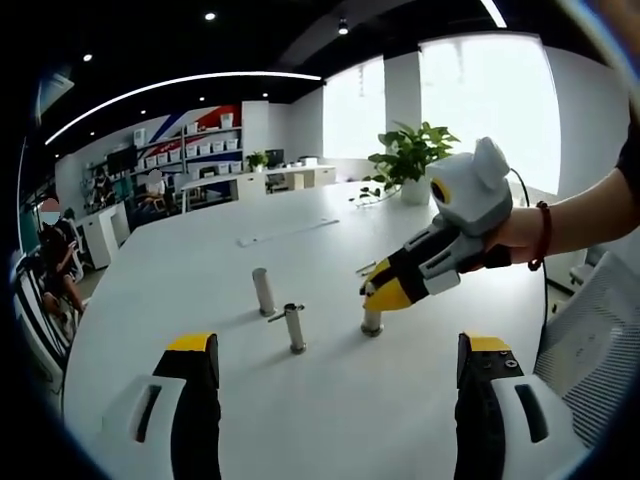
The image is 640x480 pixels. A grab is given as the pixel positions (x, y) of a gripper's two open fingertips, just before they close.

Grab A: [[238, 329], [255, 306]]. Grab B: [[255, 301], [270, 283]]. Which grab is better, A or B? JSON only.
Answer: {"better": "B", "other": "misses"}

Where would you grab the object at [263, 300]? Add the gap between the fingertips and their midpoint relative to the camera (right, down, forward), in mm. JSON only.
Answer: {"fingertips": [[248, 295], [278, 289]], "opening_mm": 41, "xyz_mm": [-88, 62, 258]}

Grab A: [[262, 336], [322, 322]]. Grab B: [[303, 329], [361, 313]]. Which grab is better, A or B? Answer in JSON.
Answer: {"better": "A", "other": "finger_hits_object"}

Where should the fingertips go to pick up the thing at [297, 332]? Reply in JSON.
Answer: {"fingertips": [[282, 343], [305, 317]]}

